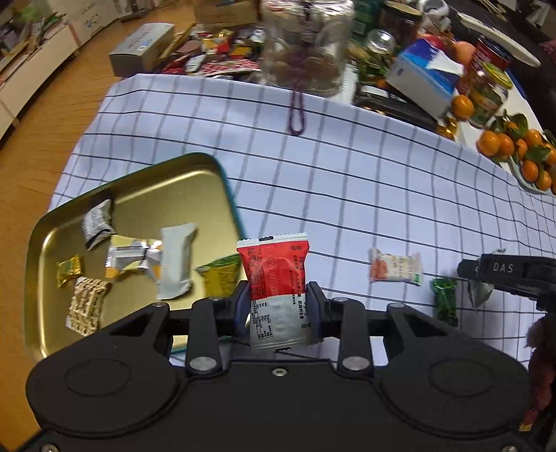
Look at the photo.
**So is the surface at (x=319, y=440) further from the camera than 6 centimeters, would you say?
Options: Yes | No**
No

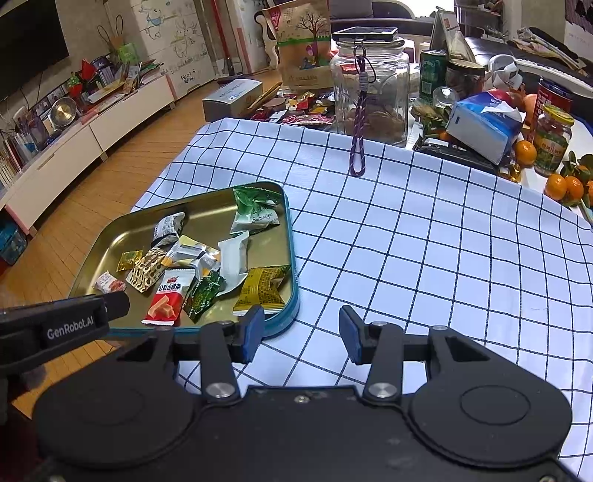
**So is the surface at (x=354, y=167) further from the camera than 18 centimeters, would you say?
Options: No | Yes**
Yes

